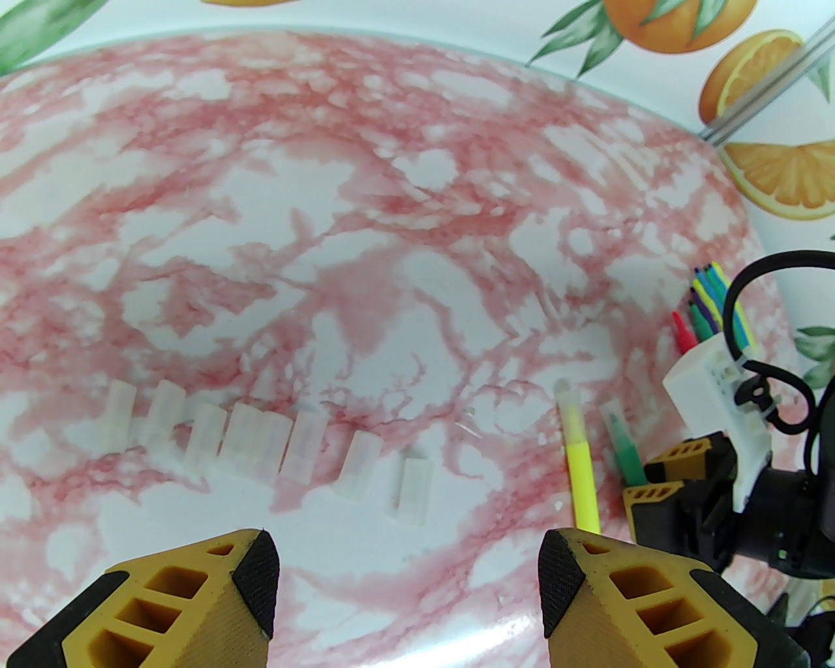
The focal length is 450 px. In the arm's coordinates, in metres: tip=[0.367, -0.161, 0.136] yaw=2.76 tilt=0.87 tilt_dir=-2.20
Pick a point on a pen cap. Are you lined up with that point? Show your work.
Pen cap: at (569, 402)
Where the gripper would land if it went straight down: (309, 515)
Offset right in the picture ~ 0.162 m
Offset up in the picture ~ 0.065 m
Picture right, in the arm's axes = (cos(yaw), sin(yaw)) = (cos(2.76), sin(2.76)) = (-0.928, 0.372)
Picture up, in the arm's axes = (-sin(yaw), cos(yaw)) = (-0.372, -0.928)
Move = offset right * picture right + offset up * picture up = 0.162 * (-0.928, 0.372) + 0.065 * (-0.372, -0.928) = (-0.175, 0.000) m
Target = tip + move = (0.367, -0.161) + (-0.175, 0.000) = (0.192, -0.161) m
Length of the move = sqrt((-0.175)**2 + 0.000**2) = 0.175 m
Lined up (within 0.02 m)? 0.175 >= 0.02, so no
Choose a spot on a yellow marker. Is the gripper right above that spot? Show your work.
Yellow marker: at (584, 492)
Where the gripper would land if it went straight down: (309, 515)
Offset right in the picture ~ 0.167 m
Offset up in the picture ~ 0.005 m
Picture right, in the arm's axes = (cos(yaw), sin(yaw)) = (cos(2.76), sin(2.76)) = (-0.928, 0.372)
Picture up, in the arm's axes = (-sin(yaw), cos(yaw)) = (-0.372, -0.928)
Move = offset right * picture right + offset up * picture up = 0.167 * (-0.928, 0.372) + 0.005 * (-0.372, -0.928) = (-0.157, 0.057) m
Target = tip + move = (0.367, -0.161) + (-0.157, 0.057) = (0.210, -0.104) m
Length of the move = sqrt((-0.157)**2 + 0.057**2) = 0.167 m
Lined up (within 0.02 m)? 0.167 >= 0.02, so no
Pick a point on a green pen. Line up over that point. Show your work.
Green pen: at (697, 318)
Where the gripper would land if it went straight down: (309, 515)
Offset right in the picture ~ 0.345 m
Offset up in the picture ~ 0.148 m
Picture right, in the arm's axes = (cos(yaw), sin(yaw)) = (cos(2.76), sin(2.76)) = (-0.928, 0.372)
Picture up, in the arm's axes = (-sin(yaw), cos(yaw)) = (-0.372, -0.928)
Move = offset right * picture right + offset up * picture up = 0.345 * (-0.928, 0.372) + 0.148 * (-0.372, -0.928) = (-0.375, -0.009) m
Target = tip + move = (0.367, -0.161) + (-0.375, -0.009) = (-0.008, -0.170) m
Length of the move = sqrt((-0.375)**2 + (-0.009)**2) = 0.375 m
Already lined up (within 0.02 m)? 0.375 >= 0.02, so no
